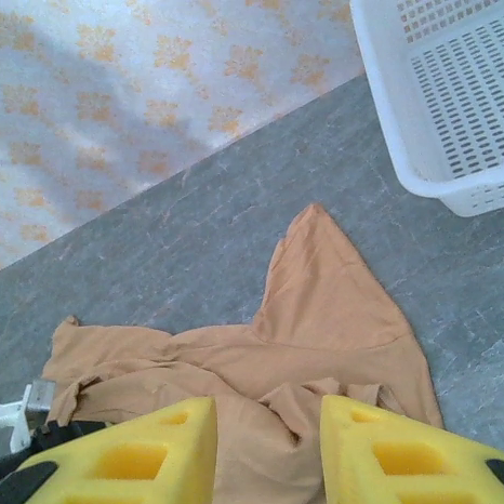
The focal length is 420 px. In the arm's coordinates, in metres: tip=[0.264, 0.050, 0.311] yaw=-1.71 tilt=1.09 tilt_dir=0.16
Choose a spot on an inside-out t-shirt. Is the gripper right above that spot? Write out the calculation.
Inside-out t-shirt: at (317, 314)
Spot straight below the gripper: (465, 485)
Offset right in the picture ≈ -0.110 m
Offset up in the picture ≈ 0.165 m
Picture right, in the arm's axes = (cos(yaw), sin(yaw)) = (cos(-1.71), sin(-1.71)) = (-0.139, -0.990)
Picture up, in the arm's axes = (-sin(yaw), cos(yaw)) = (0.990, -0.139)
Move = offset right * picture right + offset up * picture up = -0.110 * (-0.139, -0.990) + 0.165 * (0.990, -0.139) = (0.179, 0.086) m
Goal = tip + move = (0.264, 0.050) + (0.179, 0.086) = (0.443, 0.136) m
Length of the move = sqrt(0.179^2 + 0.086^2) = 0.199 m
Lined up (within 0.02 m)? 0.199 >= 0.02, so no
